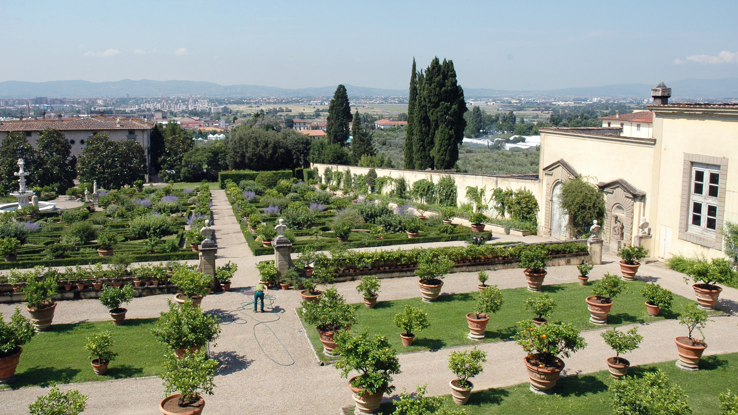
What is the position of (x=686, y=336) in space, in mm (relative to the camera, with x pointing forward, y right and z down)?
(11039, 6449, 2626)

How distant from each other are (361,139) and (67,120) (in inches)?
1160

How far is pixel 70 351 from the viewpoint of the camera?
1144 centimetres

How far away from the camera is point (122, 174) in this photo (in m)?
41.2

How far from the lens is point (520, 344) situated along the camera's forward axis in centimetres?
998

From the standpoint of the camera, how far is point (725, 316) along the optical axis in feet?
44.0

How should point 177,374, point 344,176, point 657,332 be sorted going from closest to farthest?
1. point 177,374
2. point 657,332
3. point 344,176

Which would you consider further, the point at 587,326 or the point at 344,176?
the point at 344,176

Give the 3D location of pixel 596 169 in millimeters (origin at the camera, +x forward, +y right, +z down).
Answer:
(21766, 9100, -1531)

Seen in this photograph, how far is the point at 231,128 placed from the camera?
185 ft

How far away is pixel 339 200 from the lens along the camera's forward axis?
30.8 metres

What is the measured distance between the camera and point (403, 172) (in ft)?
114

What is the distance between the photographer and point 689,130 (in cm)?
1788

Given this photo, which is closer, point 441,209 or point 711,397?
point 711,397

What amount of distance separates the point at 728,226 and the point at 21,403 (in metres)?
18.4

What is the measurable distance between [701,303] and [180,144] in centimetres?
4639

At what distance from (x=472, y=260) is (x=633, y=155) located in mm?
7699

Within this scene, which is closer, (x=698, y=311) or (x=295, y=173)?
(x=698, y=311)

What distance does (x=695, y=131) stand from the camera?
57.9ft

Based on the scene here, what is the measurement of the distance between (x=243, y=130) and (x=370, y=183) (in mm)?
18978

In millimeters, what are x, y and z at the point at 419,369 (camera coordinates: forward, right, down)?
(10617, 979, 3171)

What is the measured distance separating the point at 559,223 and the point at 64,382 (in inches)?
768

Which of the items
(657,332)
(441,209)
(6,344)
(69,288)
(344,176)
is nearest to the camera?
(6,344)
